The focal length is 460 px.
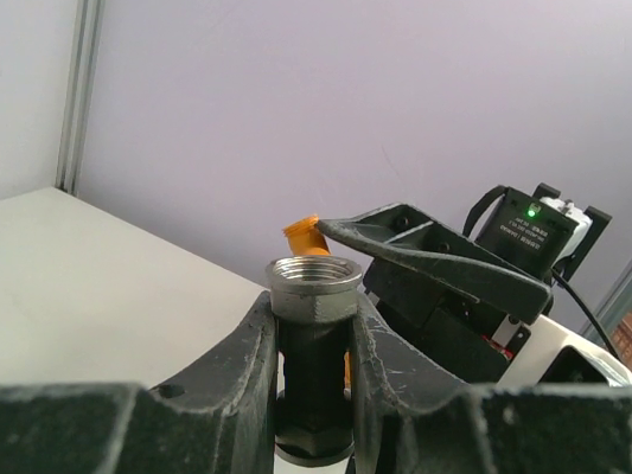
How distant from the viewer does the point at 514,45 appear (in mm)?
681

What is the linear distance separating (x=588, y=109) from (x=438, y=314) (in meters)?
0.584

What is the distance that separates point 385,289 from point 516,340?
8.0cm

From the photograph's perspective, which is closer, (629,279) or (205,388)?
(205,388)

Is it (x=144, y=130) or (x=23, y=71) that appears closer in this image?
(x=23, y=71)

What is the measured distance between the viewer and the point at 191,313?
0.715 meters

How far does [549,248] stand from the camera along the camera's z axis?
30.9cm

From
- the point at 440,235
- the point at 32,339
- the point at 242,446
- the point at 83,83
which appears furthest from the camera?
the point at 83,83

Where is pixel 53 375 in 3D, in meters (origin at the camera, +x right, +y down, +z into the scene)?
(-0.300, 0.159, 0.525)

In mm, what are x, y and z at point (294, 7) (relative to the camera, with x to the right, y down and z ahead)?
(-34, -369, 747)

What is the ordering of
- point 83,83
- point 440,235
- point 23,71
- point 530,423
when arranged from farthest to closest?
1. point 83,83
2. point 23,71
3. point 440,235
4. point 530,423

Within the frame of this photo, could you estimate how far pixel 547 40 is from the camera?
66.8 cm

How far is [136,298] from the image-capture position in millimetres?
701

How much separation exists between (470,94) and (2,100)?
0.742 m

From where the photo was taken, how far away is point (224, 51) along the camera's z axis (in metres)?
0.799

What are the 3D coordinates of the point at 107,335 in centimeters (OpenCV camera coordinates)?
(-27.6, 13.1, 61.0)

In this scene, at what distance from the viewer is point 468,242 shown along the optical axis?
0.258 meters

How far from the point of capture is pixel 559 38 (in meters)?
0.663

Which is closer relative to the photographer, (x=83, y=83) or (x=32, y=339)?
(x=32, y=339)

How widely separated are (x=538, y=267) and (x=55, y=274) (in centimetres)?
65.4

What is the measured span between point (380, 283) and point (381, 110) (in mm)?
533

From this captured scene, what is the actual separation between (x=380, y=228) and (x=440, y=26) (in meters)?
0.555

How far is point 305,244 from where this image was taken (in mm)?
230
